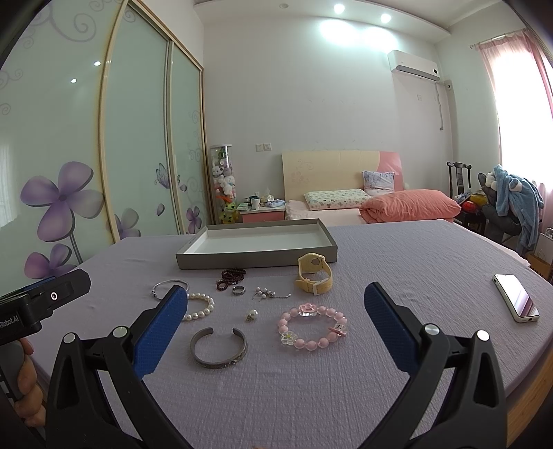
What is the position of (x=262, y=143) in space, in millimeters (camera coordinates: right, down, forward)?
(-157, -932, 2343)

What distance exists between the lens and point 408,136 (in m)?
2.257

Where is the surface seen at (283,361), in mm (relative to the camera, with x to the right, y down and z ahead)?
(8, 146, 193)

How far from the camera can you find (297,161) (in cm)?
232.8

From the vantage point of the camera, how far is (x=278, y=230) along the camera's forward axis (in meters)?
0.595

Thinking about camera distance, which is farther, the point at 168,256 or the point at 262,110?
the point at 262,110

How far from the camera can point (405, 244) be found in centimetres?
44.5

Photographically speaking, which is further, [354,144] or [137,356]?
[354,144]

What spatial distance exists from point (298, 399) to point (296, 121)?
252.6 cm

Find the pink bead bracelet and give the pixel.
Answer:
(313, 326)

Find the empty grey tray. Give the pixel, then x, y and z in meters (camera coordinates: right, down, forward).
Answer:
(325, 238), at (0.116, 0.035, 0.495)

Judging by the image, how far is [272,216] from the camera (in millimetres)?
2198

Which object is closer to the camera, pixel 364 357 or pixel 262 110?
pixel 364 357

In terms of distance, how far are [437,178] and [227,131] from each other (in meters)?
2.929

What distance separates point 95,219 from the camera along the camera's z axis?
72.5cm

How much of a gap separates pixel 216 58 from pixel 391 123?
238.7cm

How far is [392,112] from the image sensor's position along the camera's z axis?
2180 millimetres

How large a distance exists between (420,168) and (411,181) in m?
0.258

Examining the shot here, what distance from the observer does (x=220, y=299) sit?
313 mm
